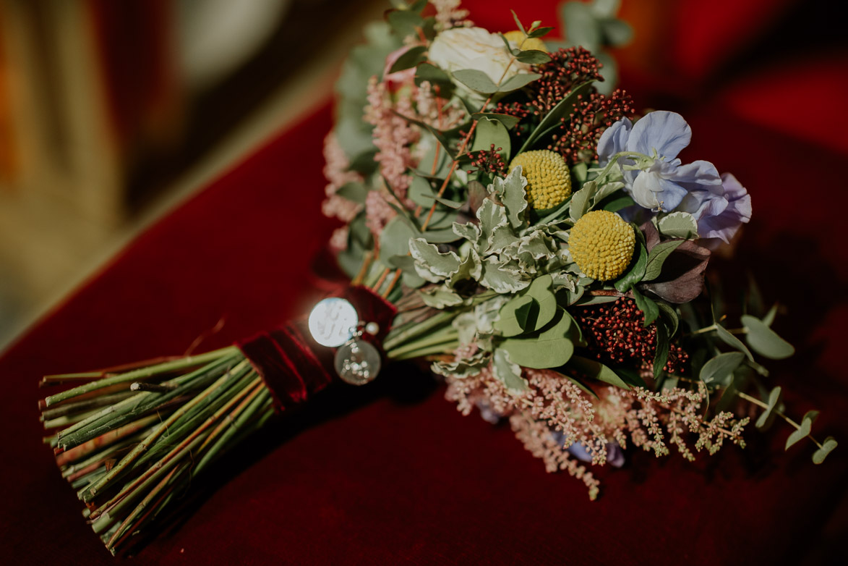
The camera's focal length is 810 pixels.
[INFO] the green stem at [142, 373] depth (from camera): 383 millimetres
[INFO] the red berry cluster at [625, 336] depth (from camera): 342 millimetres
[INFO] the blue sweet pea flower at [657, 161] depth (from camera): 331 millimetres
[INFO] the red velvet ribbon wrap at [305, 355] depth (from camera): 399 millimetres
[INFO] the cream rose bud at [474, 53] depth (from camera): 365 millimetres
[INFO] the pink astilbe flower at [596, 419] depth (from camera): 373 millimetres
